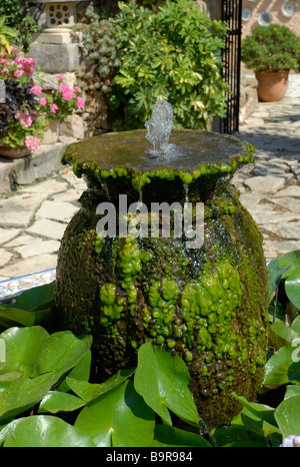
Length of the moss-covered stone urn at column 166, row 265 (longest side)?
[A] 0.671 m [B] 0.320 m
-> A
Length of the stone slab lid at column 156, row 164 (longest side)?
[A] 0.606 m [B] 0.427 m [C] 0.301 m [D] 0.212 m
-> B
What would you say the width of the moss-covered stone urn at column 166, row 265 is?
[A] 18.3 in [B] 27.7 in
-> A
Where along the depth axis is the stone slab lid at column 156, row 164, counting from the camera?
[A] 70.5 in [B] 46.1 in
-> A
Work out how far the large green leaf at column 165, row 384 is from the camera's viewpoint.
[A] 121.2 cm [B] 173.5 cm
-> B
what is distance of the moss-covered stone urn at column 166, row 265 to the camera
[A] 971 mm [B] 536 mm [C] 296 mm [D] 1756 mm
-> D
